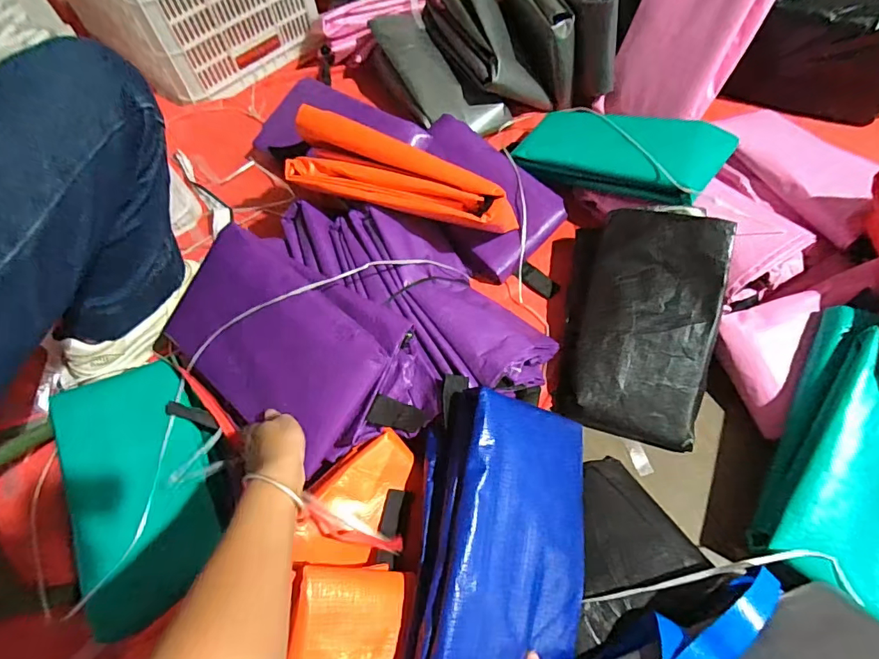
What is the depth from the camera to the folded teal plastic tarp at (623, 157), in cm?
77.2
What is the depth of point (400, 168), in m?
0.590
